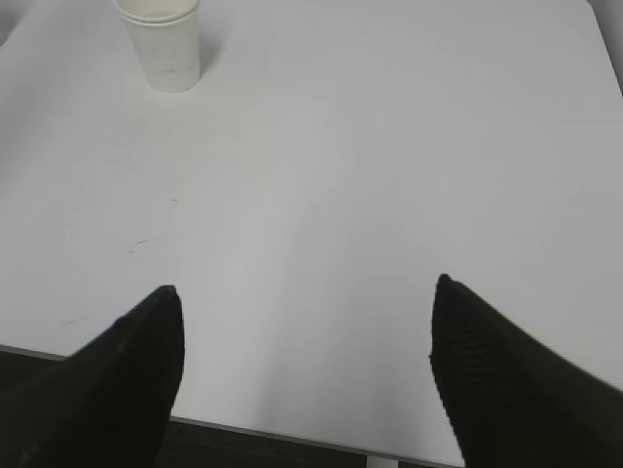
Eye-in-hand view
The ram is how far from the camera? ram not found
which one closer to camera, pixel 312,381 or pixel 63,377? pixel 63,377
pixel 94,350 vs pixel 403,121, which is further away pixel 403,121
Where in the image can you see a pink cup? not in this picture
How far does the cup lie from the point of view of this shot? 16 inches
